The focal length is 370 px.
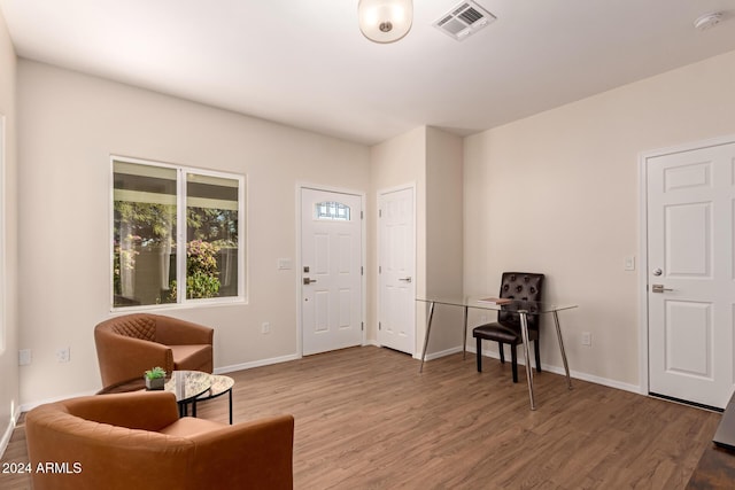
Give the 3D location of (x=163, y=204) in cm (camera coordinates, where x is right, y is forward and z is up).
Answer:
(-201, 365, 40)

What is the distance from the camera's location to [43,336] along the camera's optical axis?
2992 mm

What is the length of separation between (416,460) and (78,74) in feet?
13.2

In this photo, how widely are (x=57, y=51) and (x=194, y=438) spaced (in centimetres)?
323

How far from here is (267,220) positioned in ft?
13.9

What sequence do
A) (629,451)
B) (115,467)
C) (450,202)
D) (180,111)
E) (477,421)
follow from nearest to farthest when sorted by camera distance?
(115,467) → (629,451) → (477,421) → (180,111) → (450,202)

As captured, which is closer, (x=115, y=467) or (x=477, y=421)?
(x=115, y=467)

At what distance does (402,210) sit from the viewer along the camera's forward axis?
4715mm

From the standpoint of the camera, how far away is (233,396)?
322 cm

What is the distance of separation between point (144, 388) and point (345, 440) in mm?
1329

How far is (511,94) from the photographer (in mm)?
3570

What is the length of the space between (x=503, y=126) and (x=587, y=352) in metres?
2.63

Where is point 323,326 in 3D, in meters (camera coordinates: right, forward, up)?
(-0.56, 4.69, -1.03)

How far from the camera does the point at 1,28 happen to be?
2.42m

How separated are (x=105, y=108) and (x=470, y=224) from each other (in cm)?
404

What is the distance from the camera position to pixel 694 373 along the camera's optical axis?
298 cm

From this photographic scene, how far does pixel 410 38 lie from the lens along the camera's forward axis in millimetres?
2654

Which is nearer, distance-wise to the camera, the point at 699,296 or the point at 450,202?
the point at 699,296

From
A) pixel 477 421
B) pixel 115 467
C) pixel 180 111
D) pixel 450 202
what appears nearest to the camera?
pixel 115 467

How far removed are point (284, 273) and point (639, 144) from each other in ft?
12.4

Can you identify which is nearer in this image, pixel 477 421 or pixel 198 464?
pixel 198 464

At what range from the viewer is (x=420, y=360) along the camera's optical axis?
422cm

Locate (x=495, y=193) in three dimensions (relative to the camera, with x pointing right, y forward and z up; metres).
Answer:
(1.55, 4.48, 0.62)
